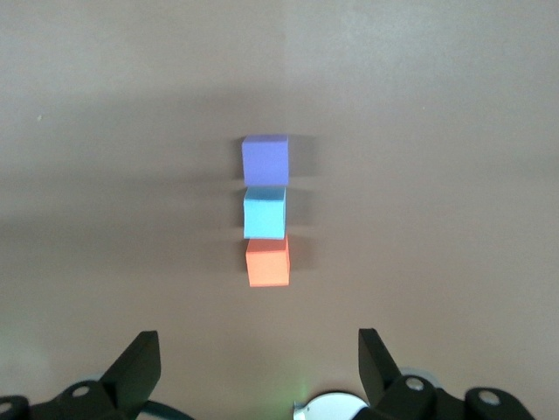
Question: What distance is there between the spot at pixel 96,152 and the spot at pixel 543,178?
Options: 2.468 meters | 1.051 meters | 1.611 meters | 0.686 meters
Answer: 0.686 meters

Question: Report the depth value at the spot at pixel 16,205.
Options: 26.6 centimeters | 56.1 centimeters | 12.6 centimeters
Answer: 56.1 centimeters

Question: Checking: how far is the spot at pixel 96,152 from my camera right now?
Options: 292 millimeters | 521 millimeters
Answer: 521 millimeters

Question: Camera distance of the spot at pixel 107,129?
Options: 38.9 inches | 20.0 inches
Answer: 20.0 inches

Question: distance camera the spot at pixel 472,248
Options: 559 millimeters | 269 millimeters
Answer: 559 millimeters

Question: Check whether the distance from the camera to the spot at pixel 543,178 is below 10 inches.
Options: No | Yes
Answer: No

